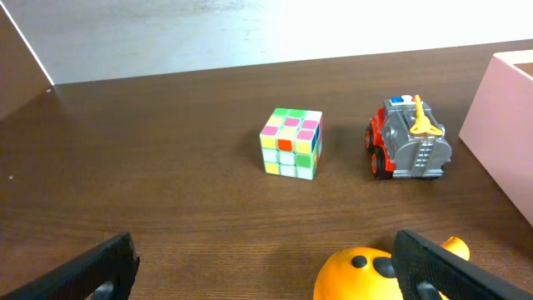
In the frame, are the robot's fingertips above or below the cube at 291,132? below
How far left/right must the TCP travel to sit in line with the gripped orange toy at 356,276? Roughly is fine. right by 6 centimetres
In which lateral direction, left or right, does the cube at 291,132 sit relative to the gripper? right
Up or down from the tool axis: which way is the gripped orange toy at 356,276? down
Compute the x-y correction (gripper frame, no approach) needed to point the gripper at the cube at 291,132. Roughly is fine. right by 3 centimetres; down by 4 centimetres
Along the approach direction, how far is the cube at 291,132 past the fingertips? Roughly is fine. 19 centimetres
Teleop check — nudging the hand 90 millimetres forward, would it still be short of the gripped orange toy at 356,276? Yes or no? no
